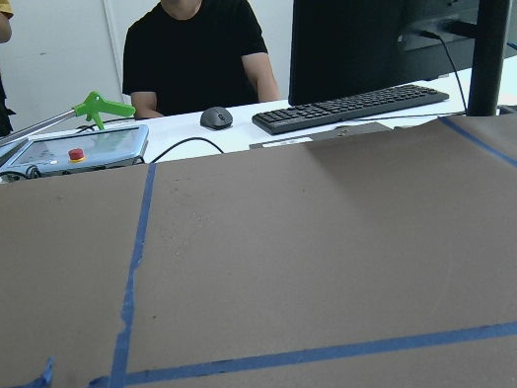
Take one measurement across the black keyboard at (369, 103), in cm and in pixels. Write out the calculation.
Real size ~ 43.8 cm
Endpoints: (259, 125), (436, 90)
Apparent size = sqrt((436 - 259)**2 + (125 - 90)**2) = 180 px
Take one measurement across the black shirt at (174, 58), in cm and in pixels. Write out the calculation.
Real size ~ 48.6 cm
Endpoints: (123, 63), (267, 50)
Apparent size = sqrt((267 - 123)**2 + (63 - 50)**2) = 145 px
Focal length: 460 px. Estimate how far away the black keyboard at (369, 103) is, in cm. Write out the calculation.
Distance from the camera = focal length * real size / apparent size = 460 * 43.8 / 180 = 111.9 cm
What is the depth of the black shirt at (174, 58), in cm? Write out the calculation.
Distance from the camera = focal length * real size / apparent size = 460 * 48.6 / 145 = 154.2 cm
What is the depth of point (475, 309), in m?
0.299
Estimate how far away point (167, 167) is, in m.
0.616
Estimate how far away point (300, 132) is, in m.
1.006
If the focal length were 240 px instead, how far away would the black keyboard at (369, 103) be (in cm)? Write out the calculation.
Distance from the camera = focal length * real size / apparent size = 240 * 43.8 / 180 = 58.4 cm
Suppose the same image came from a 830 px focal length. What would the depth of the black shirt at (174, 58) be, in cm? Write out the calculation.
Distance from the camera = focal length * real size / apparent size = 830 * 48.6 / 145 = 278.2 cm
